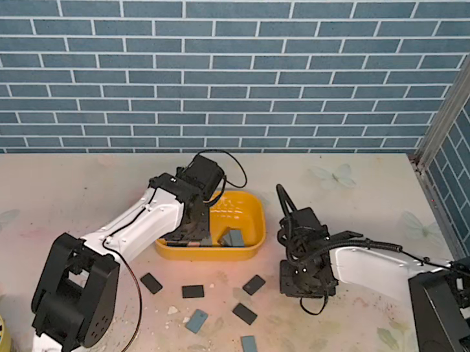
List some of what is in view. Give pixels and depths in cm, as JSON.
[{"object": "black eraser", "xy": [256, 283], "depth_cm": 100.0}]
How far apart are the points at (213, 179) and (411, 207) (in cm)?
58.6
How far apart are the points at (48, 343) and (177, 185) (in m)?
0.30
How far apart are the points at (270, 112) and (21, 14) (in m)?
0.60
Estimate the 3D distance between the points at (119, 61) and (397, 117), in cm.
69.2
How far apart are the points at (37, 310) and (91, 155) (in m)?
0.70
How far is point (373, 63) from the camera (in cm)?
105.6
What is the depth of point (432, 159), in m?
1.24
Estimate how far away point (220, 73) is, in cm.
107.2
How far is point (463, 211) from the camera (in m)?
1.12
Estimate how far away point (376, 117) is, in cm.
117.3
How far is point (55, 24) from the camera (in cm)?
97.6
